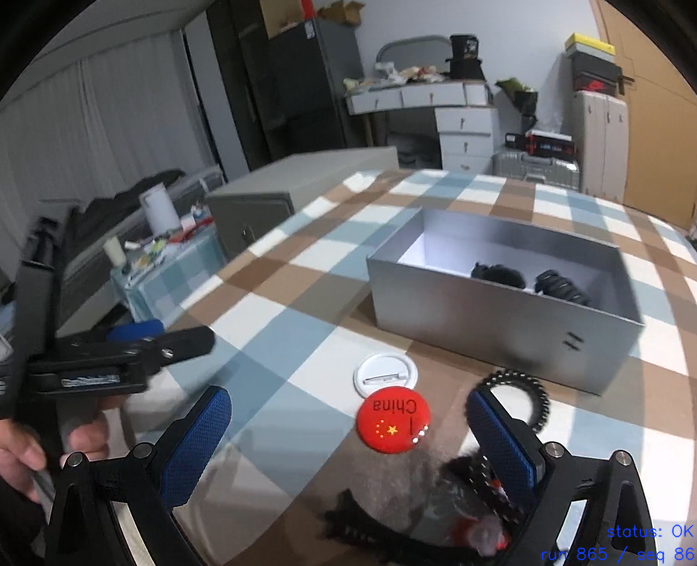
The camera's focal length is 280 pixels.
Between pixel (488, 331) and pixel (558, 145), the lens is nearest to pixel (488, 331).
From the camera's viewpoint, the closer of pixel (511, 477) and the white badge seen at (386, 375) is pixel (511, 477).
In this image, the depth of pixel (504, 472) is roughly 64 millimeters.
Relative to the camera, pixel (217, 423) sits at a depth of 89 millimeters.
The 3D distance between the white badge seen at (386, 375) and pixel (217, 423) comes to 114 millimeters.
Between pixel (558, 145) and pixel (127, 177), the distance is 3631 millimeters.
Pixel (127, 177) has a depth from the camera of 2234 millimeters.
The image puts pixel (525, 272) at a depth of 210 millimeters.
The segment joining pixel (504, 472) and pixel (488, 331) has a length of 103 millimeters.
